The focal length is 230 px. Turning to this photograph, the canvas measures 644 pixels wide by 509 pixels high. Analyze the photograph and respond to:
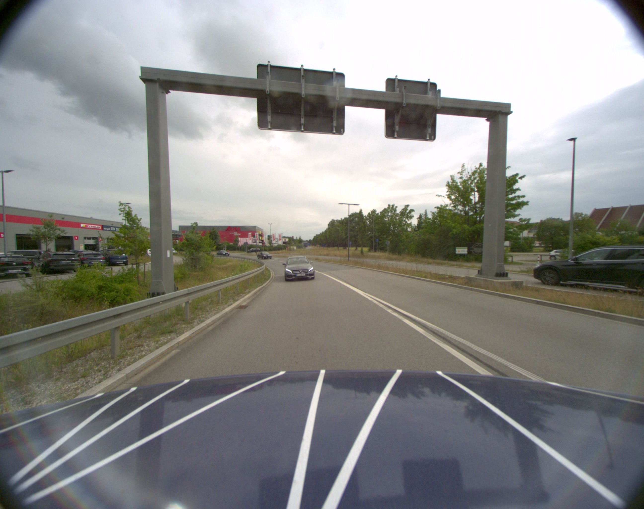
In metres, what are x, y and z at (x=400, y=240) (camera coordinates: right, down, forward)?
(12.39, -2.70, 36.39)

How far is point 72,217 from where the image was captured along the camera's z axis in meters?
37.8

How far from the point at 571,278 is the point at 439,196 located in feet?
55.1

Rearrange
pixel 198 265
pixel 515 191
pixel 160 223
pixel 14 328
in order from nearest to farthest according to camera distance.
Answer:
pixel 160 223 < pixel 14 328 < pixel 515 191 < pixel 198 265

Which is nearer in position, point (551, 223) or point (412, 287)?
point (412, 287)

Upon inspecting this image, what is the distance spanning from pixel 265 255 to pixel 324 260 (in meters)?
17.2

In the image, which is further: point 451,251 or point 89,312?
point 451,251

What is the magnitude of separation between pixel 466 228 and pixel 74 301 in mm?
28501

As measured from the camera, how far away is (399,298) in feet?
26.0

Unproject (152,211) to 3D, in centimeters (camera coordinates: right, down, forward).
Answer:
(-491, -131, 652)

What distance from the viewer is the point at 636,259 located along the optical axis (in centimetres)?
720

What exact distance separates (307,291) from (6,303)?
12.5 metres

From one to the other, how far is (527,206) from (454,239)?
6.42 metres

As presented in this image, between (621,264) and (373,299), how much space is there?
9184 mm

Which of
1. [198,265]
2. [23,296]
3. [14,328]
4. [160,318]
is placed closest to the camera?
[160,318]

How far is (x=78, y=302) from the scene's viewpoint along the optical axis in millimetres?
12304

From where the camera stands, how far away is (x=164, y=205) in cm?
687

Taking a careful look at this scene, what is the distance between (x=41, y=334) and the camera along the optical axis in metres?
9.69

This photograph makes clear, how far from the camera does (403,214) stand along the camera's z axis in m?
39.5

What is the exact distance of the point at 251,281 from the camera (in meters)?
13.7

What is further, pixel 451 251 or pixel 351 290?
pixel 451 251

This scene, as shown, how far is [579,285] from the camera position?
326 inches

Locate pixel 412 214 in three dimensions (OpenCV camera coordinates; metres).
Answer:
(15.48, -7.28, 39.18)
